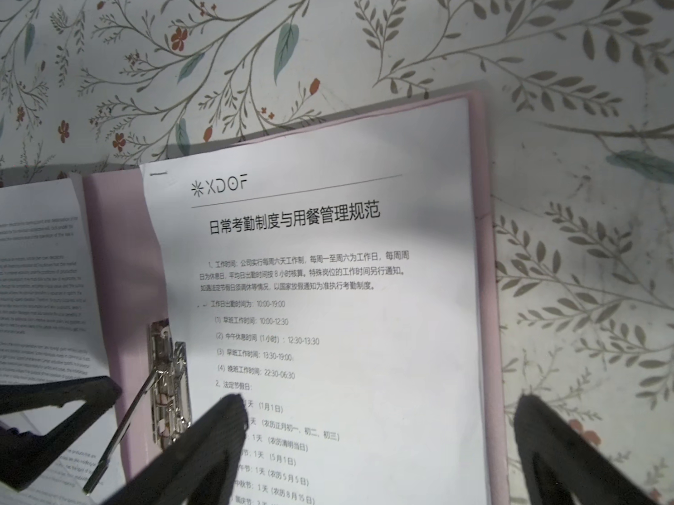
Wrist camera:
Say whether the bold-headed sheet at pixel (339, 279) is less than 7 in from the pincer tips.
yes
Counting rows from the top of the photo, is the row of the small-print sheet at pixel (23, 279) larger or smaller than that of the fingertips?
The row number is smaller for the small-print sheet at pixel (23, 279).
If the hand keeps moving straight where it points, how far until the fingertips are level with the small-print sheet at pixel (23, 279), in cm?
17.8 cm ahead.
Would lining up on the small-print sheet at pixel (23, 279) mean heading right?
no
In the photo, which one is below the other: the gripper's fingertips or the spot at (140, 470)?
In the photo, the spot at (140, 470) is below the gripper's fingertips.
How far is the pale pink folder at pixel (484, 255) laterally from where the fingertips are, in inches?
About 2.0 in to the right.
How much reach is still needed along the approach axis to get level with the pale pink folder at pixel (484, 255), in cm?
Roughly 6.3 cm ahead of the tips.
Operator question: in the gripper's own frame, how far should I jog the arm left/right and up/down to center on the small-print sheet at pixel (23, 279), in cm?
Move 32.9 cm to the left and 7.2 cm down.
